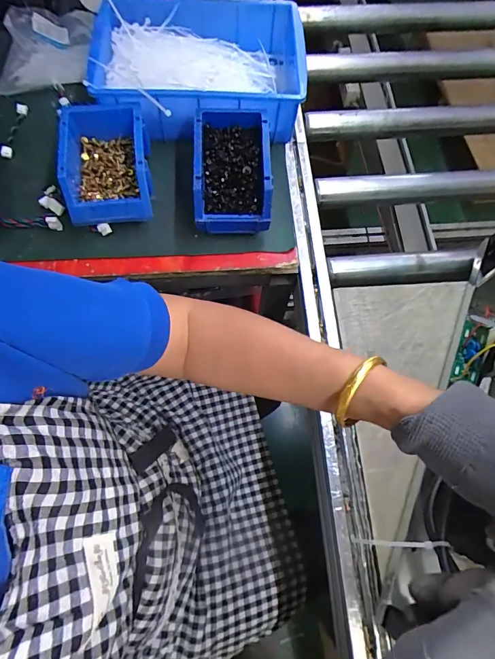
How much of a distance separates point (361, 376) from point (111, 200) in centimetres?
40.3

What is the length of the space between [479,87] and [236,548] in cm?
102.5

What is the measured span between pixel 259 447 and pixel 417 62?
79.1 cm

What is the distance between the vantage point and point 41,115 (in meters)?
0.597

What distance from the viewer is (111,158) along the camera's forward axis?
545mm

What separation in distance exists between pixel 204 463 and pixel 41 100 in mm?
626

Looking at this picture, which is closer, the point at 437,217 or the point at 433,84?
the point at 433,84

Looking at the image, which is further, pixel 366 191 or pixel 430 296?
pixel 366 191

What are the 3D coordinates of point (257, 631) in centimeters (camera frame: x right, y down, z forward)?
(1.4, 43.5, 54.6)

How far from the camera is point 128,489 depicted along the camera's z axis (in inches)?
13.35

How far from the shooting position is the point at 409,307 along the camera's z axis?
20.79 inches

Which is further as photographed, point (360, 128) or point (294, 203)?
point (360, 128)

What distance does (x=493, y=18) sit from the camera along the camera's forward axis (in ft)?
2.739

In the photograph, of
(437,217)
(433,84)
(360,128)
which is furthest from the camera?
(437,217)

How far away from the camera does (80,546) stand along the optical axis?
27.1 cm

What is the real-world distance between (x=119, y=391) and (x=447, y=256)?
552mm

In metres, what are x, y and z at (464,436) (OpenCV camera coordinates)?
(0.124, 0.062, 0.218)

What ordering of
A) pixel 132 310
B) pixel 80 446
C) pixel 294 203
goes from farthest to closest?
pixel 294 203 → pixel 132 310 → pixel 80 446

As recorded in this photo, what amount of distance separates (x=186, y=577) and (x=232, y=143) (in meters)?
0.586

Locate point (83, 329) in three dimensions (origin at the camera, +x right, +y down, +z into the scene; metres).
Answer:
(-0.136, 0.000, 0.314)

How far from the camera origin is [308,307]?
542 millimetres

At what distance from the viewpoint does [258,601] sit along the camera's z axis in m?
0.543

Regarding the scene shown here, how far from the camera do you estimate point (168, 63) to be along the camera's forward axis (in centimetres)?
55.7
